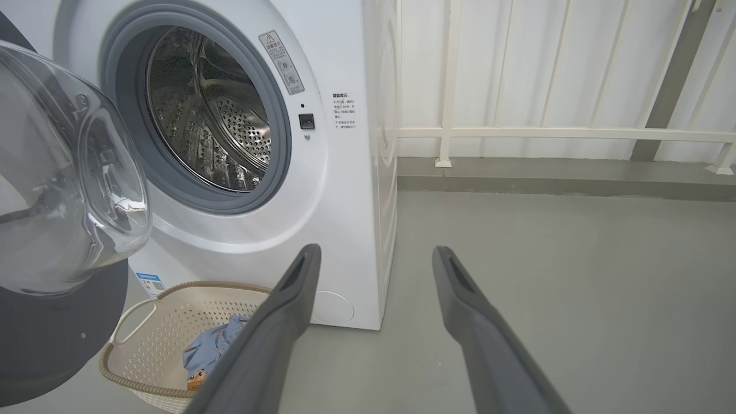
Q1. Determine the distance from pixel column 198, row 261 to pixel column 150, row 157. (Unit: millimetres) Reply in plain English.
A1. Straight-line distance, pixel column 198, row 261 to pixel column 150, row 157: 217 mm.

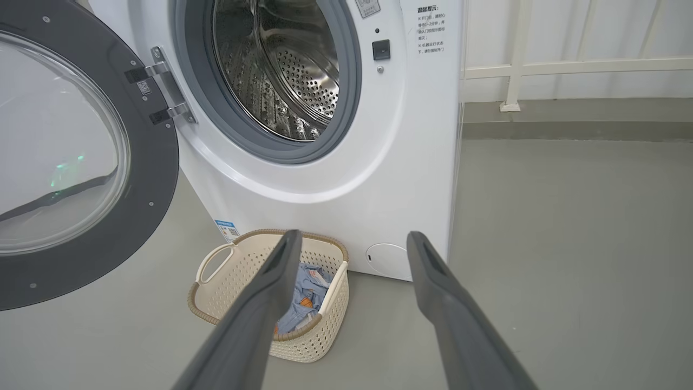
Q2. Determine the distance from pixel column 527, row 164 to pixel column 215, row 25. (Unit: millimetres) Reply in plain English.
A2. Straight-line distance, pixel column 527, row 164 to pixel column 215, row 25: 897 mm.

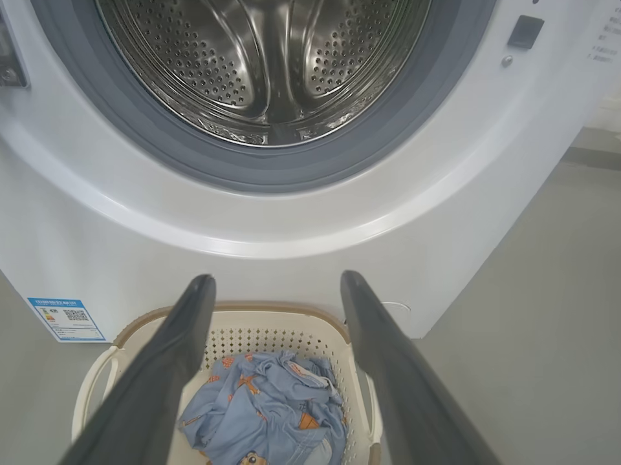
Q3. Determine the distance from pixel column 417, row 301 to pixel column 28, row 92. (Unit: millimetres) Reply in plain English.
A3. Straight-line distance, pixel column 417, row 301 to pixel column 28, row 92: 478 mm.

